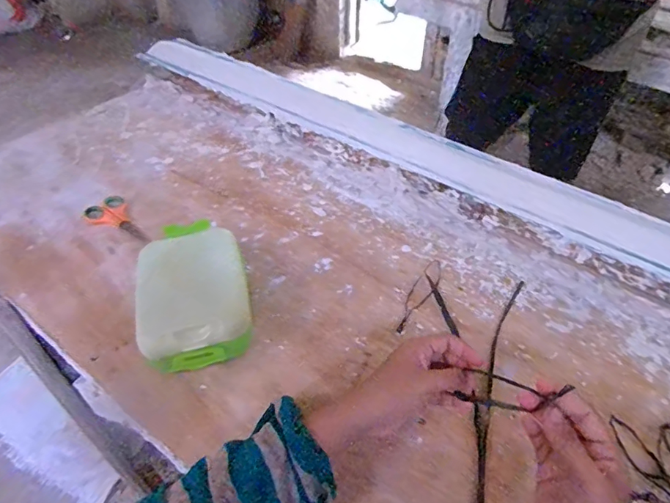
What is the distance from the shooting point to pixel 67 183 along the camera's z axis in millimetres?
706

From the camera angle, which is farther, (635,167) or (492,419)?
(635,167)

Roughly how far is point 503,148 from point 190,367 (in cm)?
106.9

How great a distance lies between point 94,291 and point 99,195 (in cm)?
18.8

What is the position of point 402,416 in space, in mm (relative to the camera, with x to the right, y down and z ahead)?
(61, 148, 415)

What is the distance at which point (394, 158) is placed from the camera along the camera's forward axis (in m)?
0.703

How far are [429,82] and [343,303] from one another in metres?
2.245

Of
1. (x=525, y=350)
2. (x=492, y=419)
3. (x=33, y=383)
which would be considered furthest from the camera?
(x=33, y=383)

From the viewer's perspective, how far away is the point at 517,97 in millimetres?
1153

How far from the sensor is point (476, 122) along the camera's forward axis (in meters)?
1.250

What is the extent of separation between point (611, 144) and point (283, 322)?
2.082 metres

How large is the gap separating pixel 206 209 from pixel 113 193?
149 mm

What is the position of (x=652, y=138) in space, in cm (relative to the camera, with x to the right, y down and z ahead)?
(136.4, -48.6, 198.6)

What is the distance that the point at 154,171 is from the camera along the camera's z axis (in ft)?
2.418

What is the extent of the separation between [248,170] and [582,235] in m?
0.492

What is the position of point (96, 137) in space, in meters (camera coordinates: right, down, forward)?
(-0.409, -0.196, 0.794)

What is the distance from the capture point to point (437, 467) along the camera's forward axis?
43.0 centimetres

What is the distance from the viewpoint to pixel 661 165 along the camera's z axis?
200.4 centimetres

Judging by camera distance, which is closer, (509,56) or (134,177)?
(134,177)

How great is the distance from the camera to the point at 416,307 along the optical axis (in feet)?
1.833

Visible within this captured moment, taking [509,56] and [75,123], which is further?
[509,56]

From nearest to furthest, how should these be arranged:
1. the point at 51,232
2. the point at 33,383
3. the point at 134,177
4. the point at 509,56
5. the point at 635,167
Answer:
the point at 51,232
the point at 134,177
the point at 509,56
the point at 33,383
the point at 635,167

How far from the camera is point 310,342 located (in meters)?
0.522
